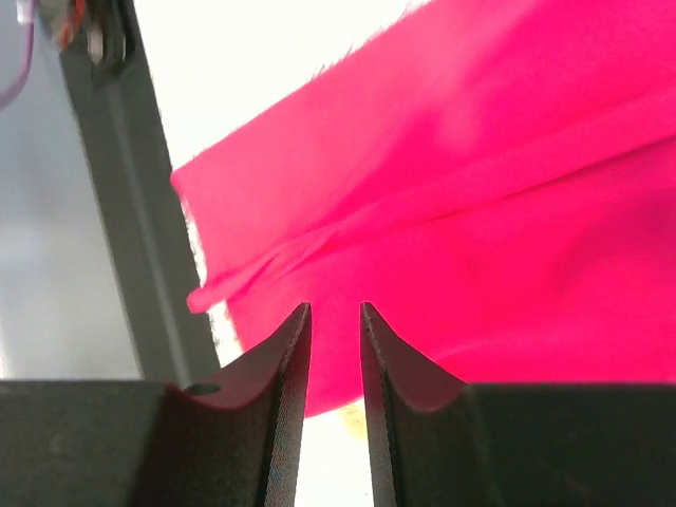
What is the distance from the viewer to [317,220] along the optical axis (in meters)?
0.255

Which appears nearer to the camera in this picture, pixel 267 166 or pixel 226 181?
pixel 267 166

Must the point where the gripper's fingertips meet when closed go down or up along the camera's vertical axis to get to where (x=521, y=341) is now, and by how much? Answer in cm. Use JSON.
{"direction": "down", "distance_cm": 2.2}

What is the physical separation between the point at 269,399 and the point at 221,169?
0.253 m

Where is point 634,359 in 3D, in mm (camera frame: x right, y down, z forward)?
(128, 44, 177)

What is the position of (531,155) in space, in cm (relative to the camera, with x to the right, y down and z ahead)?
(8.6, -4.6, 18.4)

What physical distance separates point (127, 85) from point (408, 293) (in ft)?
0.957

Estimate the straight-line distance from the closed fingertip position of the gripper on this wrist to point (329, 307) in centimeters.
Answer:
11.2

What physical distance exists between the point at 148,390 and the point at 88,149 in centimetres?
43.4

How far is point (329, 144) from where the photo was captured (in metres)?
0.243

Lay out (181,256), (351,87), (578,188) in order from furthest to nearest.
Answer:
(181,256) > (351,87) > (578,188)

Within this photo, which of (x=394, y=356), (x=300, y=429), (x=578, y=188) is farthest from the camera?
(x=578, y=188)

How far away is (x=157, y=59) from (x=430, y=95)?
0.227 metres

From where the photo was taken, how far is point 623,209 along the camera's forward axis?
170 mm

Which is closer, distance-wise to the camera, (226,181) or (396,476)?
(396,476)

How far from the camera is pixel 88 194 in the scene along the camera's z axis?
1.319 ft

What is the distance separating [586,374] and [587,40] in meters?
0.145

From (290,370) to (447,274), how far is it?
0.139 metres

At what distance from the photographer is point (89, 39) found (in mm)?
355

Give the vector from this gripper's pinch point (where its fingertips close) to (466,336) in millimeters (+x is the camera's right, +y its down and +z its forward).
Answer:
(69, 22, 68)

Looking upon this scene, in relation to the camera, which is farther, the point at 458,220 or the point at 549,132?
the point at 458,220

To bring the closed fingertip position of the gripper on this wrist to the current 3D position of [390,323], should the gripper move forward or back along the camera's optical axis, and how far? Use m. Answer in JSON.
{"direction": "forward", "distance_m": 0.090}

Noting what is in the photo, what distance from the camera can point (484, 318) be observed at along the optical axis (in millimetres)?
211

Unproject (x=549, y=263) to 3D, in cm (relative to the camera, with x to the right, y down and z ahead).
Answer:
(9.7, 0.2, 19.0)

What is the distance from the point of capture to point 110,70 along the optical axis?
1.139 ft

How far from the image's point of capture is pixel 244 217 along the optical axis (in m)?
0.290

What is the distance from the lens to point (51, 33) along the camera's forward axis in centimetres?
39.2
